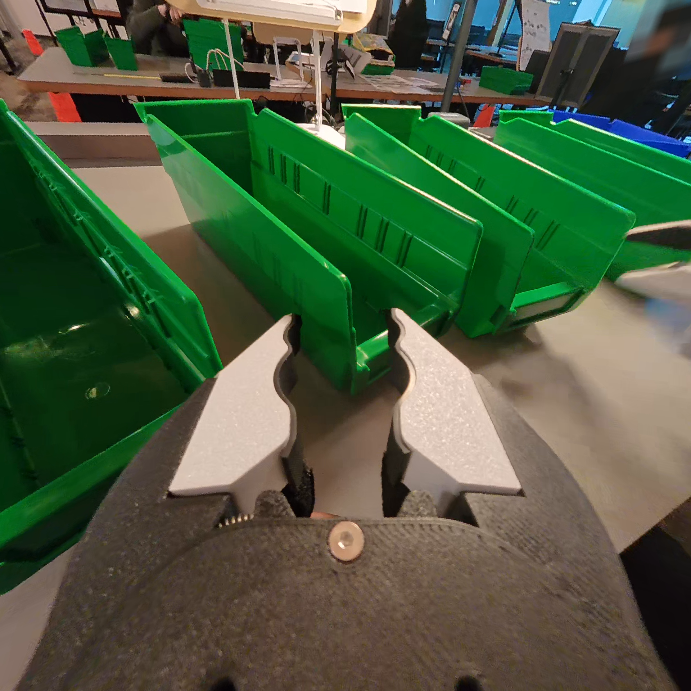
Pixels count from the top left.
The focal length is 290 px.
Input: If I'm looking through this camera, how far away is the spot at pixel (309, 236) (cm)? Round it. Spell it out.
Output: twenty-eight centimetres
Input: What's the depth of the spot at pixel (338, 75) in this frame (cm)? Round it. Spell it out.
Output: one hundred sixty-eight centimetres
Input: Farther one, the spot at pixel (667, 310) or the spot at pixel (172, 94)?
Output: the spot at pixel (172, 94)
